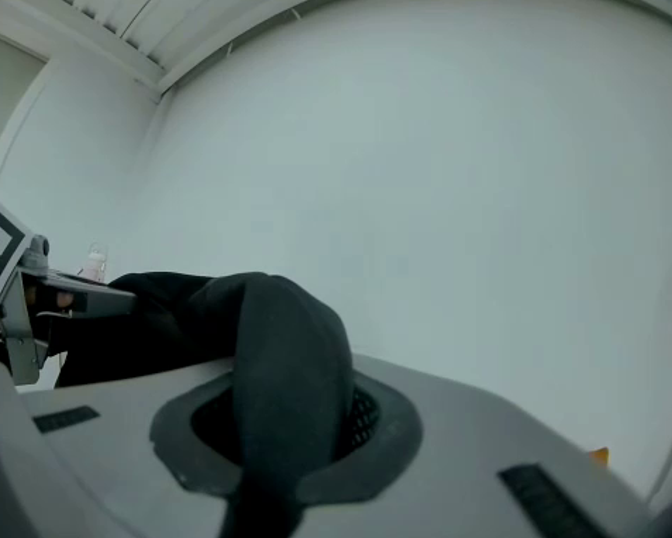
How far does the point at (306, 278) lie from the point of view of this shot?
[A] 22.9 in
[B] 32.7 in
A
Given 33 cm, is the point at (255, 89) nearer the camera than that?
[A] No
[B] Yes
A
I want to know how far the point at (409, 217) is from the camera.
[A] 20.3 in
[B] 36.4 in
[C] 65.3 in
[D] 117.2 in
A
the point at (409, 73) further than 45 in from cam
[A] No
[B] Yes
A
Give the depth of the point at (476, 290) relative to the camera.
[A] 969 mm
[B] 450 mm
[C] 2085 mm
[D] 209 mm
B
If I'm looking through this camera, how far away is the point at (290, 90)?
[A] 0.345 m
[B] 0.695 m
B
